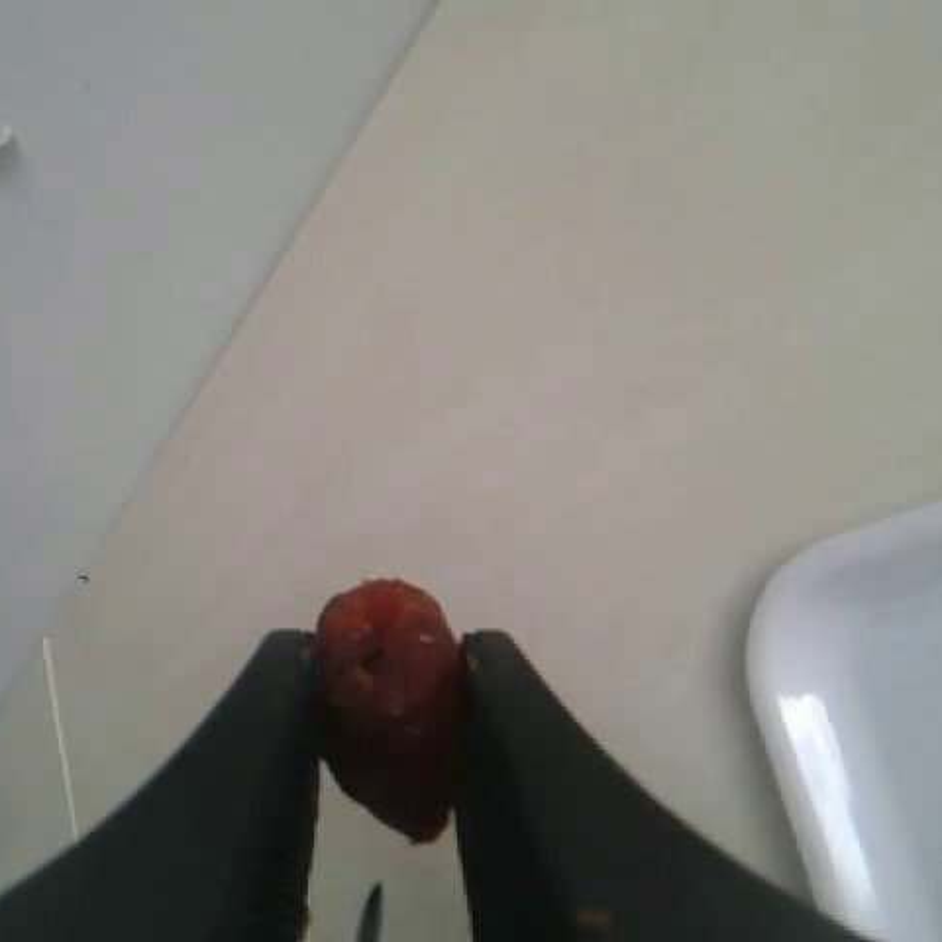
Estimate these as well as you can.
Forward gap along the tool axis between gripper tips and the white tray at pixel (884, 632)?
approximately 6.6 cm
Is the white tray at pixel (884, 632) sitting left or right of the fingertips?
right
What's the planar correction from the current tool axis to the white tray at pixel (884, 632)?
10.1 cm to the right / 3.4 cm down
